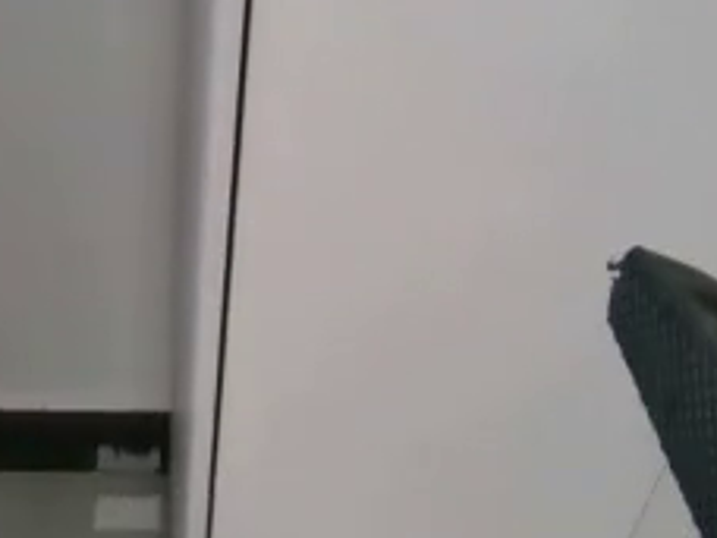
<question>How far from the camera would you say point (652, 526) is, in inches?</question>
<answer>26.7in</answer>
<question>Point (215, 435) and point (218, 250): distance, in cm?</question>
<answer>13.3cm</answer>
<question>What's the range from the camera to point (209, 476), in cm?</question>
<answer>58.3cm</answer>
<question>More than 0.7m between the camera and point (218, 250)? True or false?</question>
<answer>False</answer>
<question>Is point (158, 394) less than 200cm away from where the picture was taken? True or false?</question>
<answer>True</answer>
